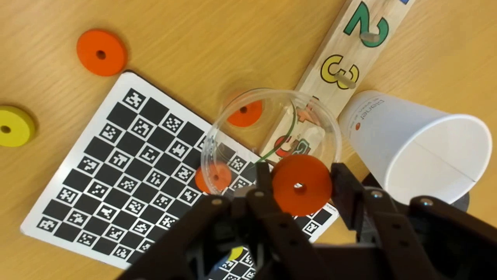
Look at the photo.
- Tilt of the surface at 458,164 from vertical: 9 degrees
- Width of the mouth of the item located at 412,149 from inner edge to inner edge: 8.0 cm
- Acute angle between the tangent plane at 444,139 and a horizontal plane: 82 degrees
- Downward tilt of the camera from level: 61 degrees
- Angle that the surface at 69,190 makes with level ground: 4 degrees
